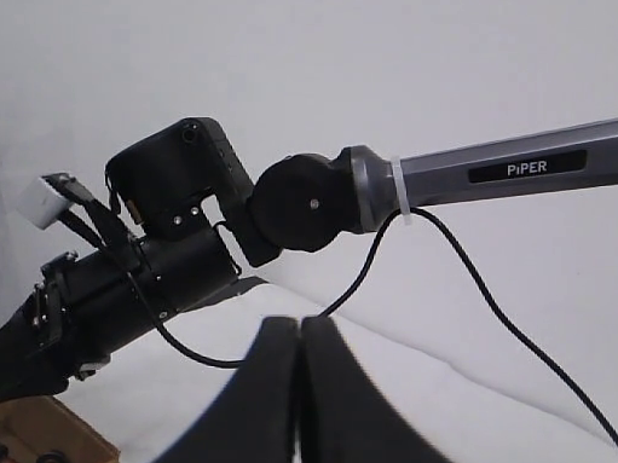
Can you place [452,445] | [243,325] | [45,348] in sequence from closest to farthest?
[45,348] < [452,445] < [243,325]

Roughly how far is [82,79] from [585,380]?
0.955 meters

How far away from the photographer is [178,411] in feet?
1.780

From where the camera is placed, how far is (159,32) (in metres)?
0.991

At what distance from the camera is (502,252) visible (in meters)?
0.757

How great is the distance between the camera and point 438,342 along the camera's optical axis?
2.686 ft

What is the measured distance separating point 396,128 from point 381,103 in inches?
1.58

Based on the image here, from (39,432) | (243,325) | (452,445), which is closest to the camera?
(39,432)

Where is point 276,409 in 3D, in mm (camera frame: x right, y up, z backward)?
(-5, -24, -83)

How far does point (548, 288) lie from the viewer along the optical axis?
2.415 feet

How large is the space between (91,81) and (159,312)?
0.857 meters

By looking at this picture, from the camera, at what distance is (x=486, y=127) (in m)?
0.727

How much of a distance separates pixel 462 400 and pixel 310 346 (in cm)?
68.1

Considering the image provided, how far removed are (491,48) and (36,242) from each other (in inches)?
38.12

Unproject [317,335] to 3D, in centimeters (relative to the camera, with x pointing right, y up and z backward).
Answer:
(0.1, -1.8, -10.6)

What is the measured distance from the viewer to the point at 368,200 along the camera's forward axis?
1.198 ft

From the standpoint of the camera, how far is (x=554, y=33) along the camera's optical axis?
0.668m

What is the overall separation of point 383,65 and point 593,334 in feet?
1.352

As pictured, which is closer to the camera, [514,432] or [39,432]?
[39,432]

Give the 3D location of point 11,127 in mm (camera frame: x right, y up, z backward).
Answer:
(-626, 219, -1232)

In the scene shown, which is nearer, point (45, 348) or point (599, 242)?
point (45, 348)

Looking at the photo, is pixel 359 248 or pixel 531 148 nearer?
pixel 531 148

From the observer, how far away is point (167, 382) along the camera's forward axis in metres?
0.582
